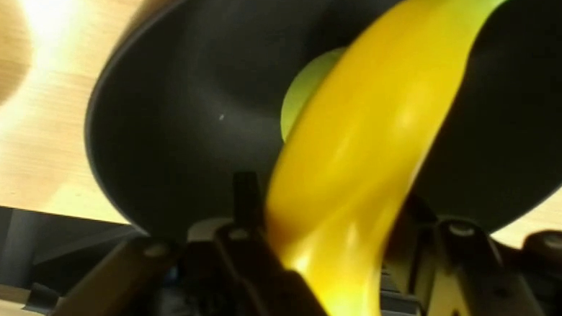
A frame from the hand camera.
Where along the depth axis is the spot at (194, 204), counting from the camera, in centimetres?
23.1 centimetres
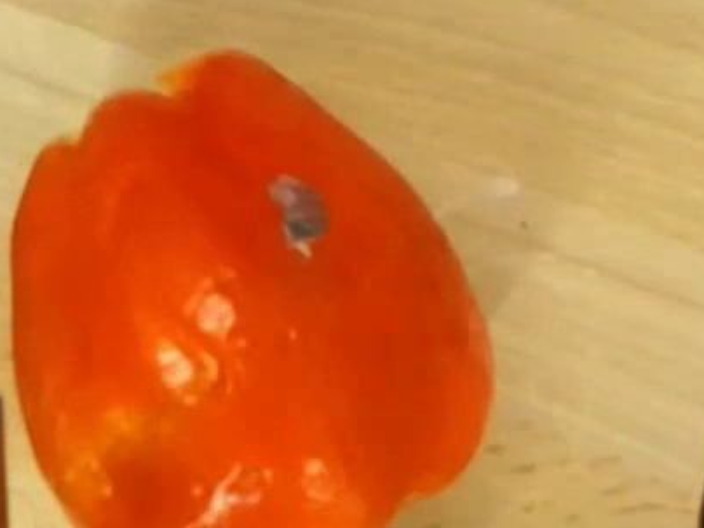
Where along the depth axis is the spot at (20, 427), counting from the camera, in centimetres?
26.0 centimetres
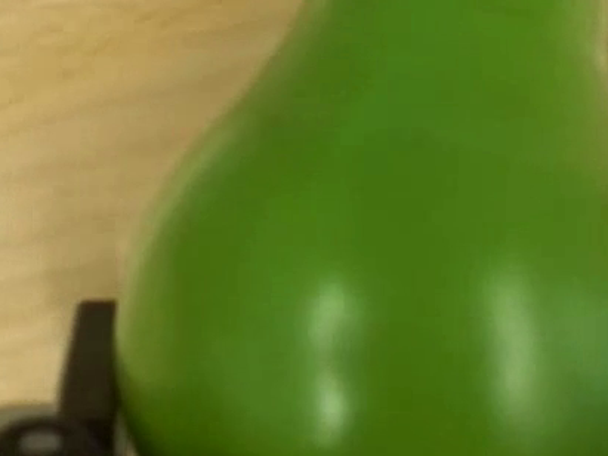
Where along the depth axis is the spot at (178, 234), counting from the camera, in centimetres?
12.2 centimetres
